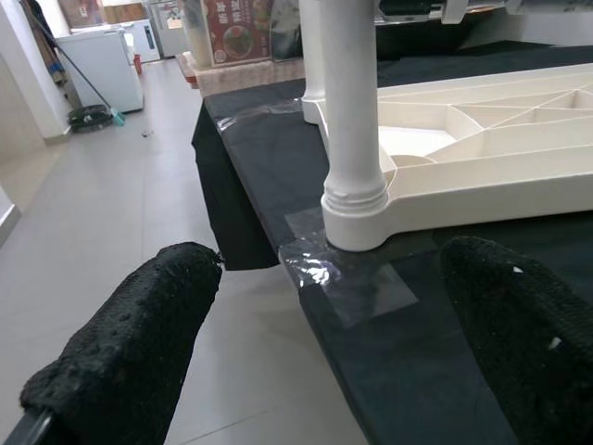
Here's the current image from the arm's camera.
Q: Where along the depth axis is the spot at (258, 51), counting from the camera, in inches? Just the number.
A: 42.8
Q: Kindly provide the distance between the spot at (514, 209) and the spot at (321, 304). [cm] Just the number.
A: 16.5
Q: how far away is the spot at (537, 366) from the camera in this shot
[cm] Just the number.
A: 6.6
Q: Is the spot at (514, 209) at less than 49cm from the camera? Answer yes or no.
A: yes
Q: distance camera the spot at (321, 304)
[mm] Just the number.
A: 246
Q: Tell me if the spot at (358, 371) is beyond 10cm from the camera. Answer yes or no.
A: yes
